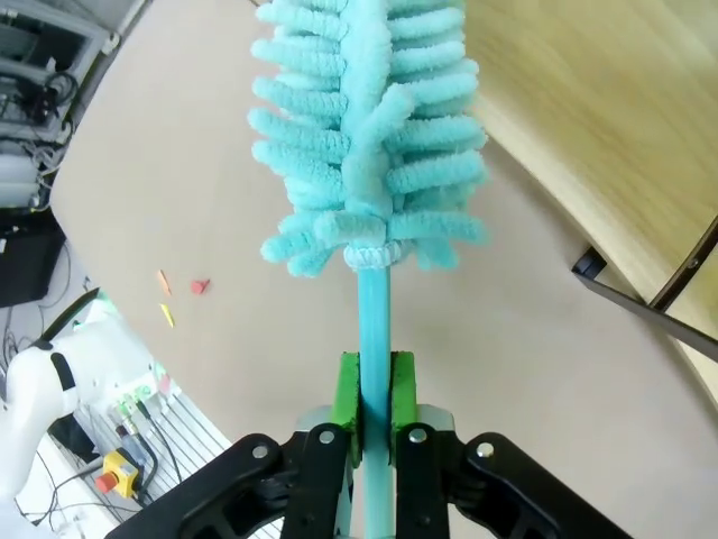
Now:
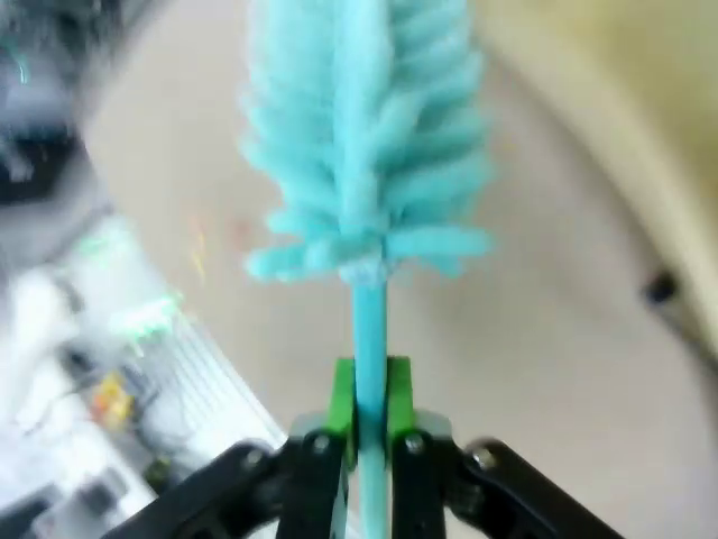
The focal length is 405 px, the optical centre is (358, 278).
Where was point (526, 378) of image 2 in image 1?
[487, 382]
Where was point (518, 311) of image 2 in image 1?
[464, 319]
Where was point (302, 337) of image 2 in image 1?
[273, 382]
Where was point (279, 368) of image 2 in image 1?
[258, 416]
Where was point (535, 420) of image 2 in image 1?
[507, 421]
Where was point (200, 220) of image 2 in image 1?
[168, 289]
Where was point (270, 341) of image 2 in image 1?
[246, 392]
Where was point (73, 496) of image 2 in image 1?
out of view
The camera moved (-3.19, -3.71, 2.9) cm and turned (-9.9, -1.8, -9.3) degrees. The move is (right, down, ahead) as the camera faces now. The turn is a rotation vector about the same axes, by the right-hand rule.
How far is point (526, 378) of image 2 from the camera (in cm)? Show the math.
Match in image 1: (487, 382)
Lens distortion: too large to triangulate
Depth by eye ≈ 33.7 cm
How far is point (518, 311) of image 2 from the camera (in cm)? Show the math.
Match in image 1: (464, 319)
Lens distortion: too large to triangulate
Depth by eye ≈ 32.7 cm
